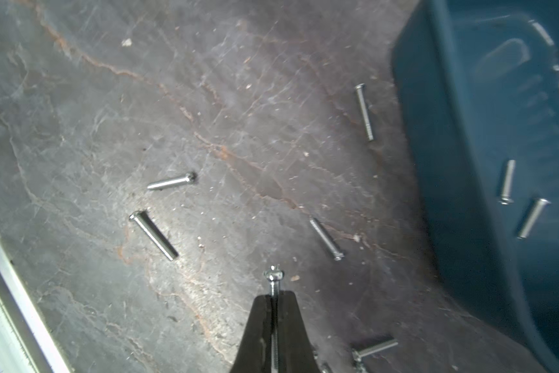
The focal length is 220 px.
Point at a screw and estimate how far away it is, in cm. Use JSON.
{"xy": [139, 216], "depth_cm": 16.1}
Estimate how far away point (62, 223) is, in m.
0.164
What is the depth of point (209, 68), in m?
0.183
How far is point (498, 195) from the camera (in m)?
0.173
